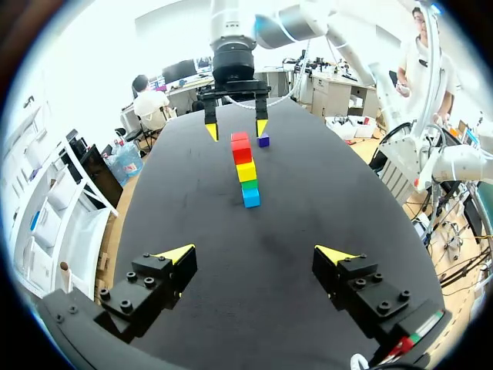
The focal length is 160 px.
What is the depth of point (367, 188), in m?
0.329
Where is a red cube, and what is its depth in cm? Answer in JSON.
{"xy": [240, 146], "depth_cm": 26.3}
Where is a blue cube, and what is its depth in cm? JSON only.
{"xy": [250, 194], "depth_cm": 30.8}
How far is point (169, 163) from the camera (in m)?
0.458
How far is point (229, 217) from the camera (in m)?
0.312
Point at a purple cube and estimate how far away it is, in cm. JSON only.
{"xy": [263, 142], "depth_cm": 45.8}
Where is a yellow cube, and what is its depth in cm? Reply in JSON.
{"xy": [247, 173], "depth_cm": 27.7}
